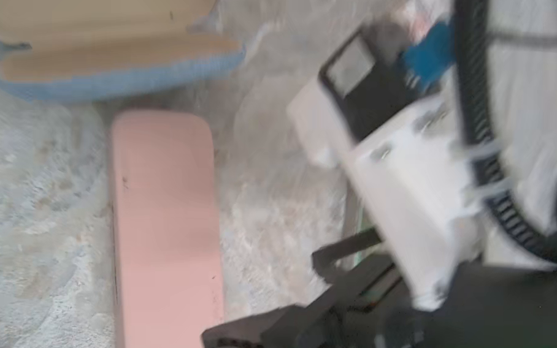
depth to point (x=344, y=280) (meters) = 0.169
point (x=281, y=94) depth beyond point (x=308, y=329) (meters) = 0.198
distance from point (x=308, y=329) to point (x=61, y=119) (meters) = 0.209
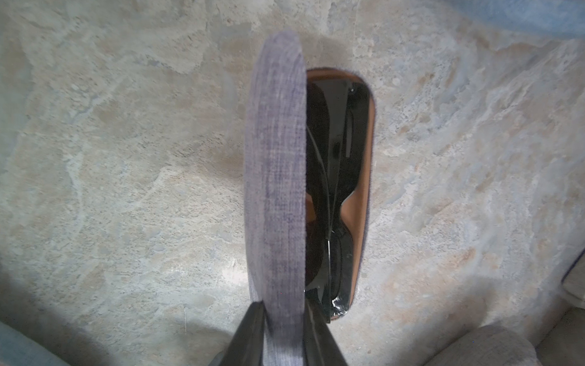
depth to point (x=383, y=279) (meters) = 0.181
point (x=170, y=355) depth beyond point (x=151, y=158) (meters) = 0.031
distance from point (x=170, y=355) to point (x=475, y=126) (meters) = 0.290
